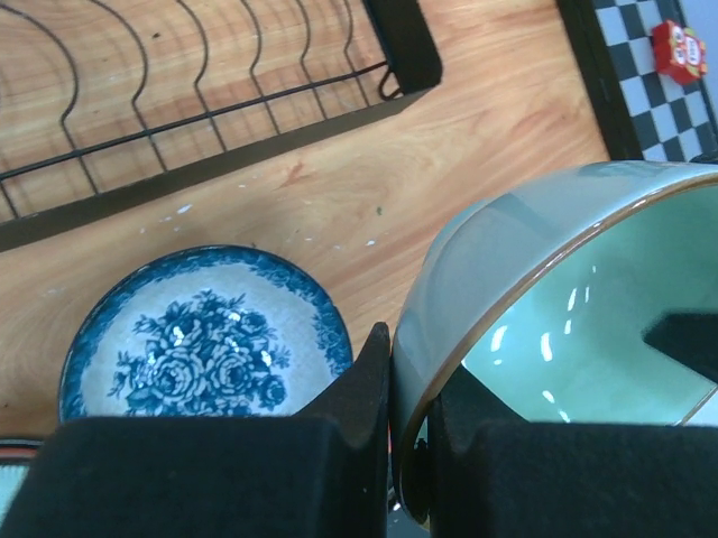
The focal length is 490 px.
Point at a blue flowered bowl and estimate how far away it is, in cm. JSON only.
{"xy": [211, 339], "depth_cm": 24.4}
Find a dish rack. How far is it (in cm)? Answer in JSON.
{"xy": [109, 100], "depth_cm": 27.4}
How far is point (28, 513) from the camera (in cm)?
3.1
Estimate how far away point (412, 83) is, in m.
0.344
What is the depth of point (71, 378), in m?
0.175
